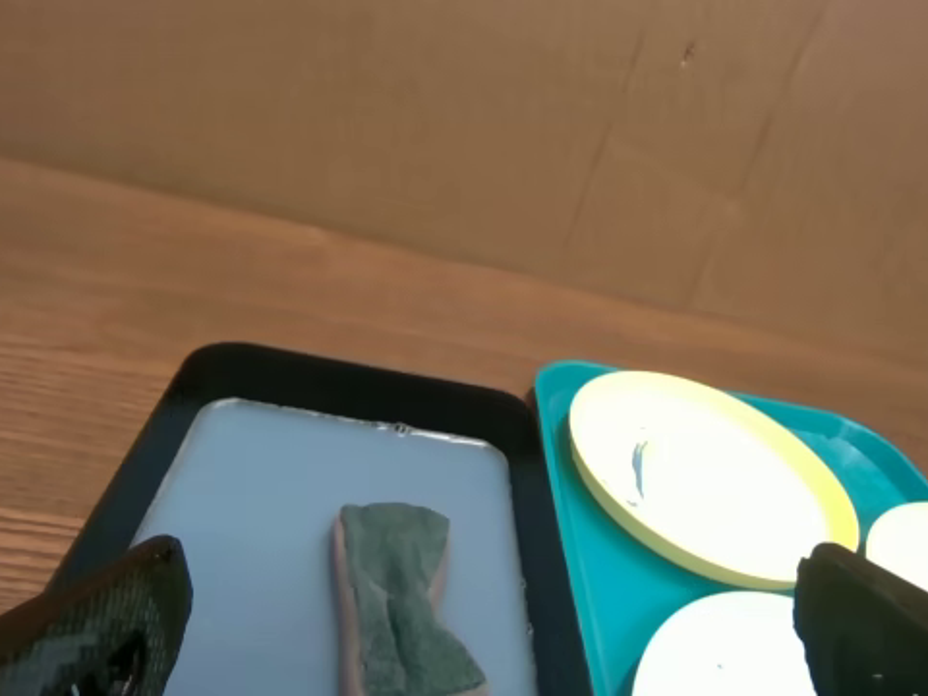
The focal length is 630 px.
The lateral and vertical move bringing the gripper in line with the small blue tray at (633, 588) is 7.1 cm right and 17.8 cm down.
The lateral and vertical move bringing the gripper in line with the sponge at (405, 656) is 3.2 cm left and 12.9 cm down.
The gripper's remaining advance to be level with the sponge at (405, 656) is 8.5 cm.
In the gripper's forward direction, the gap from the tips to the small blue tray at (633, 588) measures 16.3 cm.
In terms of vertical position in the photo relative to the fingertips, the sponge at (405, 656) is further down.
